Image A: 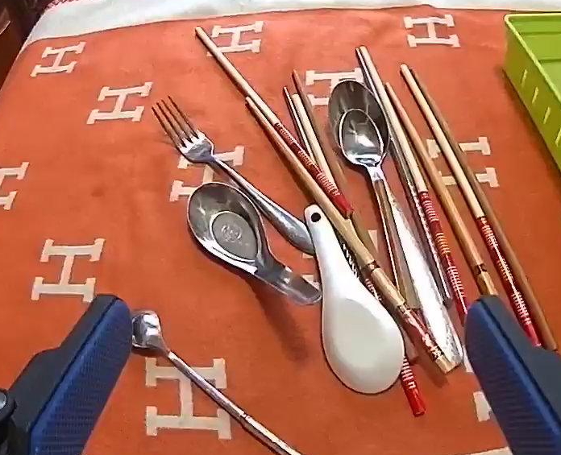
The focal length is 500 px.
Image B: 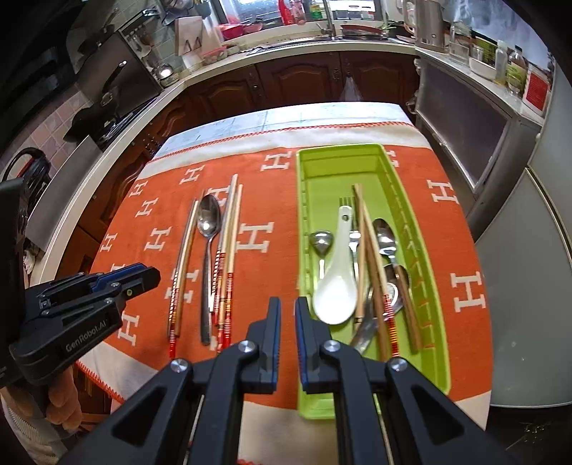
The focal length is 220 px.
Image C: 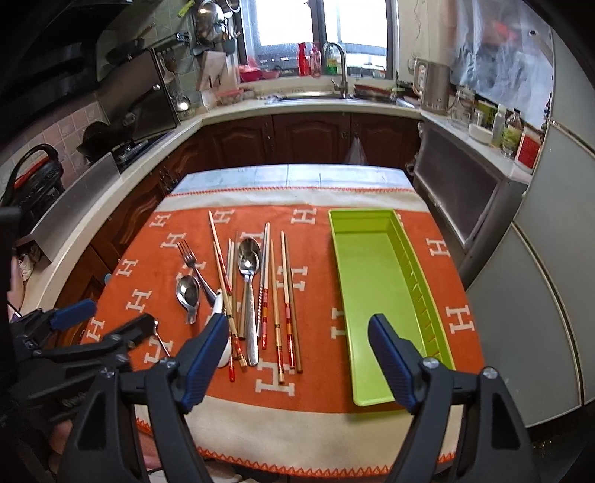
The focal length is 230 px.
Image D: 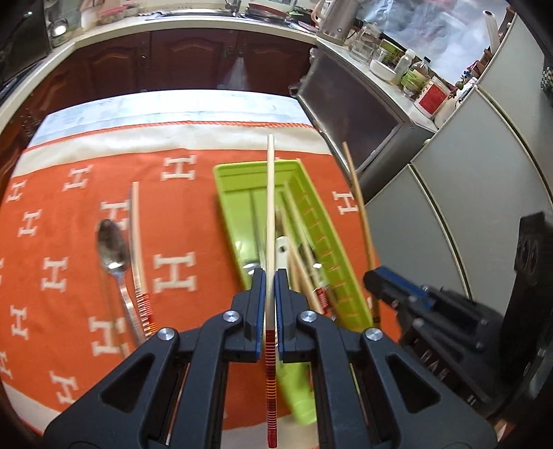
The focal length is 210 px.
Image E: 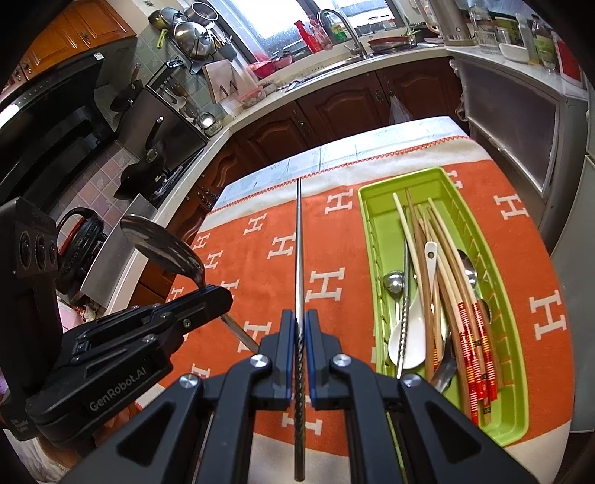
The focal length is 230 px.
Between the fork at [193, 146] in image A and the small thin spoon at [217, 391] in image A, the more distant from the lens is the fork.
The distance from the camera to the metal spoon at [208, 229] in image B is 28.7 centimeters.
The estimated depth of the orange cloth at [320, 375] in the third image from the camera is 24.3 centimeters.
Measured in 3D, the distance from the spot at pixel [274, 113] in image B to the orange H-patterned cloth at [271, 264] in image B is 40.6 centimeters.
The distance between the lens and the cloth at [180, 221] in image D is 24.4 centimeters.
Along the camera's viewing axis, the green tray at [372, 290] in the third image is 31.9 centimeters out.
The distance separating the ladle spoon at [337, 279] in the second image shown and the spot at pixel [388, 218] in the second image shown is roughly 10.7 centimeters.
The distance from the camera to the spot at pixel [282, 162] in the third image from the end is 107.5 centimeters.
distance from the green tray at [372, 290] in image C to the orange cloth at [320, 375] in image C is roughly 14.4 centimeters
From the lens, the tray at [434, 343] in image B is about 14.1 centimeters away.
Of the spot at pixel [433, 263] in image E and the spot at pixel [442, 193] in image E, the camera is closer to the spot at pixel [433, 263] in image E.
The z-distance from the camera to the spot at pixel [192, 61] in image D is 67.5 centimeters.
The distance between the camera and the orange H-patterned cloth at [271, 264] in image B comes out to 25.0 centimeters.
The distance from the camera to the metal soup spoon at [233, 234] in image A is 30.9 centimeters.
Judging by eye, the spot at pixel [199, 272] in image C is 35.7 centimeters from the camera.
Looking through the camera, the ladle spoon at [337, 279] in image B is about 20.8 centimeters away.
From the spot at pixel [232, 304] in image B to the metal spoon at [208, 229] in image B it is 11.3 centimeters.
